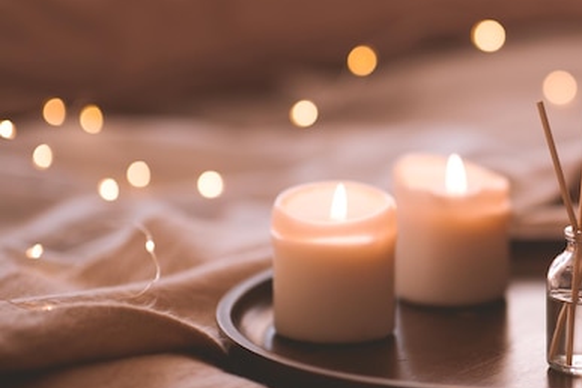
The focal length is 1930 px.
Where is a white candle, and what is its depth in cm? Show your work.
Position in the image: (334, 262)
Endpoints: (333, 181), (336, 342)
Apparent size = sqrt((336 - 333)**2 + (342 - 181)**2) = 161 px
Real size ~ 8.4 cm
Distance = focal length * real size / apparent size = 1930 * 8.4 / 161 = 100.7 cm
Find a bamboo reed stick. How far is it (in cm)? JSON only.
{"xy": [579, 233], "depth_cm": 97.3}
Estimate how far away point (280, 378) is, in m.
0.927
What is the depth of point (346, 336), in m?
1.002
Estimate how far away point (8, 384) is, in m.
0.941
